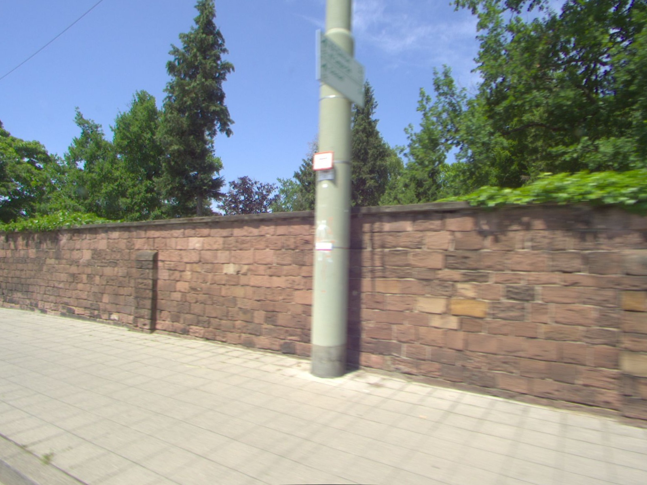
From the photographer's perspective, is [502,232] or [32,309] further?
[32,309]

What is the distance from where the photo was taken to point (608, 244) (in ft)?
11.8

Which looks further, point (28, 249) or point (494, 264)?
point (28, 249)

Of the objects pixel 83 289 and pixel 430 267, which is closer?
pixel 430 267

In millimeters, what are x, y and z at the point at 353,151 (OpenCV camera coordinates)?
(356, -1048, 4780)

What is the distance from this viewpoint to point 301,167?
25.2 metres

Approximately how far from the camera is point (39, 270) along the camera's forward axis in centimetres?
977

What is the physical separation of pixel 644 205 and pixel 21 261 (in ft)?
41.7

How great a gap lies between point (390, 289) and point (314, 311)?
101cm

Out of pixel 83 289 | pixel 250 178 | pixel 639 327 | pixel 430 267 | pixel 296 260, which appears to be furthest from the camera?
pixel 250 178

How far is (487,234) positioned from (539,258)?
21.1 inches

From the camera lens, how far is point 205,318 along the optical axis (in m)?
6.42

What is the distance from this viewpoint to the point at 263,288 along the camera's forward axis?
228 inches

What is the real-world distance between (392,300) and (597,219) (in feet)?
7.14

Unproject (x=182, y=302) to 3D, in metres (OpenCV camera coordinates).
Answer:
(-2.44, 0.99, 6.87)

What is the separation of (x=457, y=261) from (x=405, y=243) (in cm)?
62

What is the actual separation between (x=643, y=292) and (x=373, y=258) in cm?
261

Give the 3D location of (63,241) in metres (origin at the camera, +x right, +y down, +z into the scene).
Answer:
(-5.93, -0.02, 9.12)

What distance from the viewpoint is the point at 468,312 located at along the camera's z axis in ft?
13.8

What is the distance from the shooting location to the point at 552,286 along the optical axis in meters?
3.79

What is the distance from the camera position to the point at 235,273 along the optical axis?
6145mm

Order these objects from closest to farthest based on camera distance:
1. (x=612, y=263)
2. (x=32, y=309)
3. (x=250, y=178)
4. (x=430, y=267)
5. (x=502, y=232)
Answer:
1. (x=612, y=263)
2. (x=502, y=232)
3. (x=430, y=267)
4. (x=32, y=309)
5. (x=250, y=178)

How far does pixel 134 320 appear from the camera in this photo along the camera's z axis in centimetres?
733
